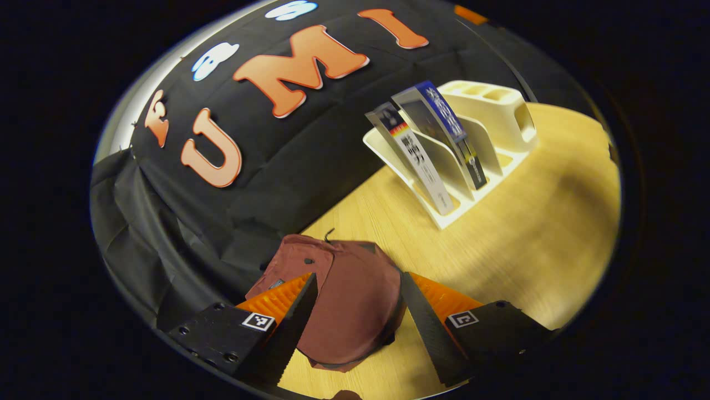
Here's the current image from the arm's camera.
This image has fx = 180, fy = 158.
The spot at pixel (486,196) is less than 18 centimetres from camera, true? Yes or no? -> no
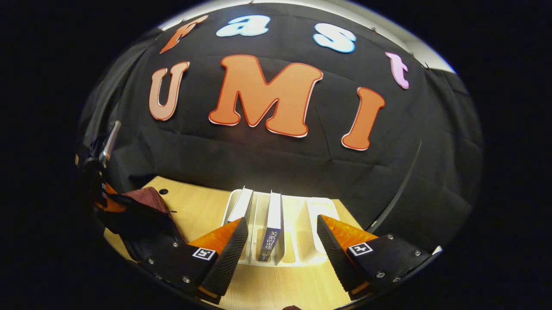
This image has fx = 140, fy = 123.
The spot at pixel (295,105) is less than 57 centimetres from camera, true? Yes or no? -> yes
